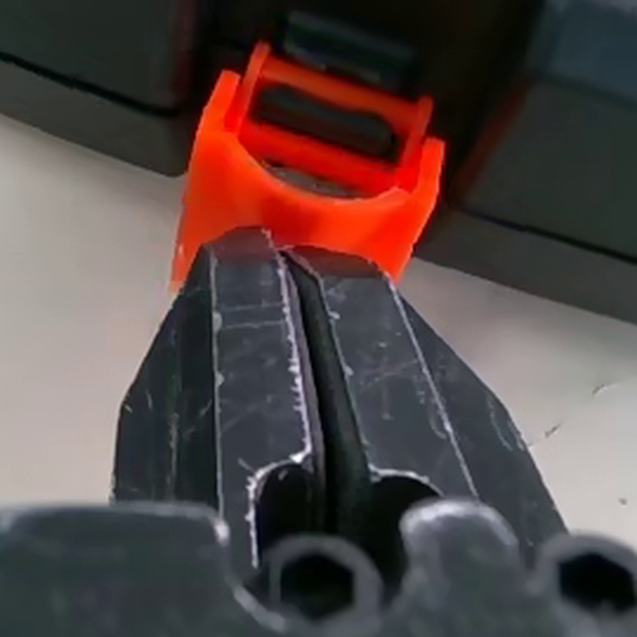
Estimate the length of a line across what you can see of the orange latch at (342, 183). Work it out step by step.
Physical size ≈ 2.8 cm
Edges: (191, 159), (435, 199)
Size in pixels = √((435 − 191)² + (199 − 159)²) = 247 px
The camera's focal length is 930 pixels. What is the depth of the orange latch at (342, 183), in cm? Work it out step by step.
Distance = focal length × physical size / size in pixels = 930 × 2.8 / 247 = 10.5 cm
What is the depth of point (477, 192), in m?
0.111
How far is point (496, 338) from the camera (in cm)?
13.8
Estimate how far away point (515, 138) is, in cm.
10.0
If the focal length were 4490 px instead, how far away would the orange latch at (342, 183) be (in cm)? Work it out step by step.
Distance = focal length × physical size / size in pixels = 4490 × 2.8 / 247 = 50.9 cm
